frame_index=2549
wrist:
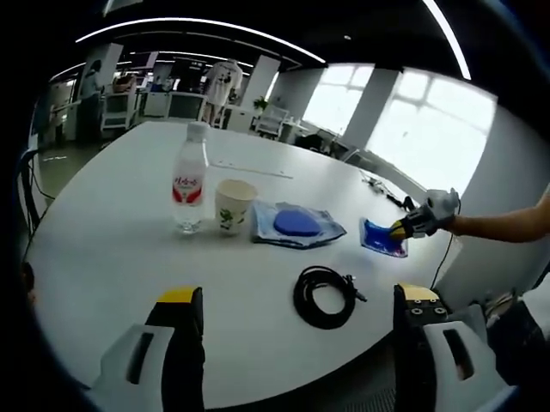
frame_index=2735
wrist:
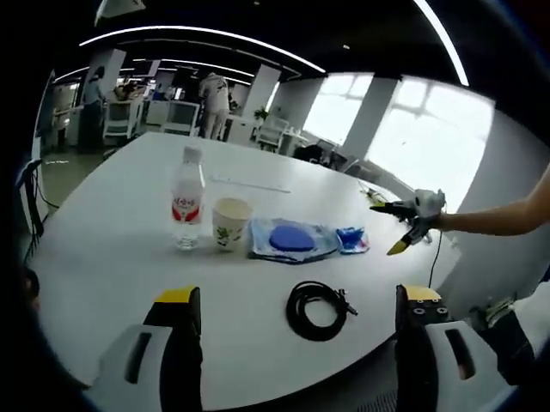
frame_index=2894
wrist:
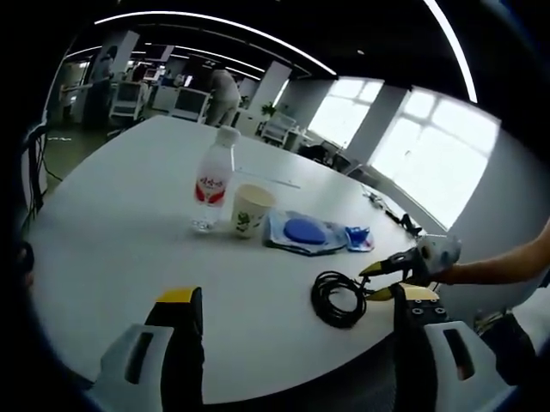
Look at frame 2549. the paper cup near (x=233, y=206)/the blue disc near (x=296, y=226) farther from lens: the blue disc
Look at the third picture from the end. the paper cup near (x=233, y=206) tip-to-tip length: 9 cm
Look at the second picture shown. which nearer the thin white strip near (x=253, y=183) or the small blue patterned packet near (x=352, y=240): the small blue patterned packet
